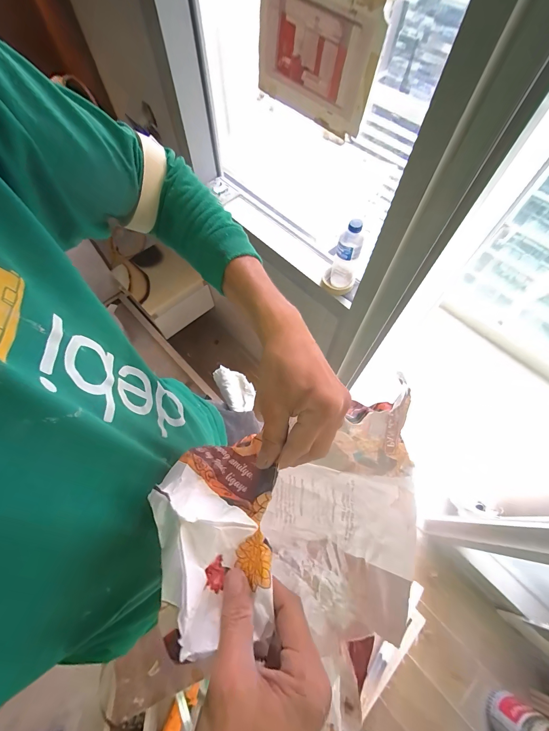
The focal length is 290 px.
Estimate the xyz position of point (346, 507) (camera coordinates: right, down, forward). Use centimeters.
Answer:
(8.3, 16.5, 33.9)

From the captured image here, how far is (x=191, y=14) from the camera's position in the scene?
2.317 ft

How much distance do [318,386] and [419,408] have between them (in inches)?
62.94

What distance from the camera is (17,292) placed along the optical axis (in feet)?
0.62

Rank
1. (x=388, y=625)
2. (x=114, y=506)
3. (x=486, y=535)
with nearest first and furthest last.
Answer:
(x=114, y=506) → (x=388, y=625) → (x=486, y=535)

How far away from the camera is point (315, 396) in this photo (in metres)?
0.22

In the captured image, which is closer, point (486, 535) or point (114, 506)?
point (114, 506)

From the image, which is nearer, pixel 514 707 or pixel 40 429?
pixel 40 429

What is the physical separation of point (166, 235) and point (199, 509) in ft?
0.92

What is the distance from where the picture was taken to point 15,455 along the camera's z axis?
0.17 m

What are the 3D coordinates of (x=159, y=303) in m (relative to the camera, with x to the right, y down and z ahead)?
(-0.659, -0.353, 1.678)

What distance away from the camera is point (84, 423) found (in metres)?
0.21

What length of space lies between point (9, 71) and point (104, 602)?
402 millimetres

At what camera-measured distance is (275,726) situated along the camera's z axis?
15.9cm

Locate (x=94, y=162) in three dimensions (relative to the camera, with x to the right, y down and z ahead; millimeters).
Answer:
(-148, -168, 242)

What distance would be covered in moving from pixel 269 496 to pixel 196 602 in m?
0.09

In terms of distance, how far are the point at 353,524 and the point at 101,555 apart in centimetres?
24.6

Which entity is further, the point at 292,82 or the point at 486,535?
the point at 486,535

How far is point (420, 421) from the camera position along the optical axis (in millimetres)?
1606

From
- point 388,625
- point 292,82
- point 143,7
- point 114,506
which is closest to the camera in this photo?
point 114,506

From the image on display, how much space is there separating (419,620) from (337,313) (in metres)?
1.12

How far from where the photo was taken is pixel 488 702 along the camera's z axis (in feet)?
3.94

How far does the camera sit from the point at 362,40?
0.49m
